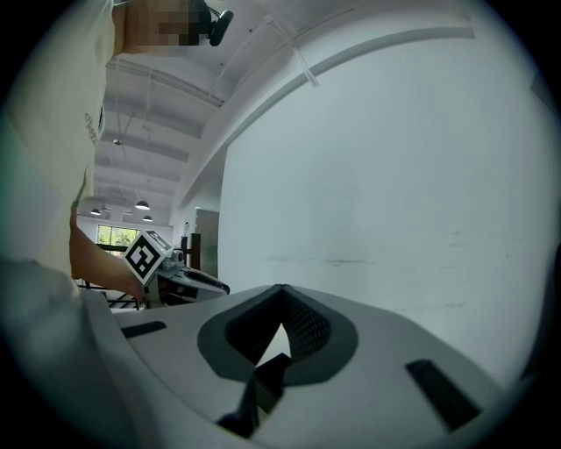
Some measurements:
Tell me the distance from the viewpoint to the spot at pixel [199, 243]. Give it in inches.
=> 73.9 inches
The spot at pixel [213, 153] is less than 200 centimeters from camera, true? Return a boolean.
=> true
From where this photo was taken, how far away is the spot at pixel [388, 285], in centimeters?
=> 29.6 centimeters
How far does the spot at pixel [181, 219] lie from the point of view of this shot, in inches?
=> 153.8 inches
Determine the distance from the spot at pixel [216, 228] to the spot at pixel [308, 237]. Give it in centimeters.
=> 455.8 centimeters
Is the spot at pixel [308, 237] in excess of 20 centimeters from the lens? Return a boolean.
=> true
